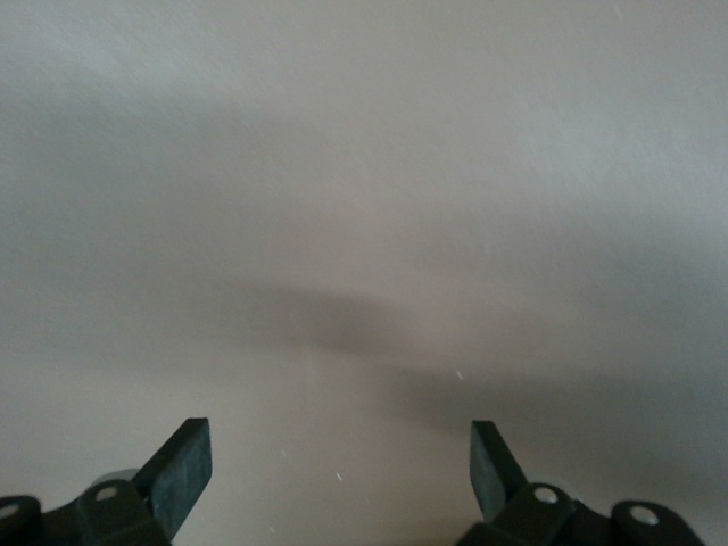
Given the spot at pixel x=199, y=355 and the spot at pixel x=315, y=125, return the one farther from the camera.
The spot at pixel x=199, y=355 is farther.
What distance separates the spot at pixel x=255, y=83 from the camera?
About 0.203 m.
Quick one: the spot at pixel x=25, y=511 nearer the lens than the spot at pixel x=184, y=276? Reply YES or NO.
YES.
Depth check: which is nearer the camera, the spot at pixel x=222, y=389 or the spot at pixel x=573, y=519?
The nearer one is the spot at pixel x=573, y=519.
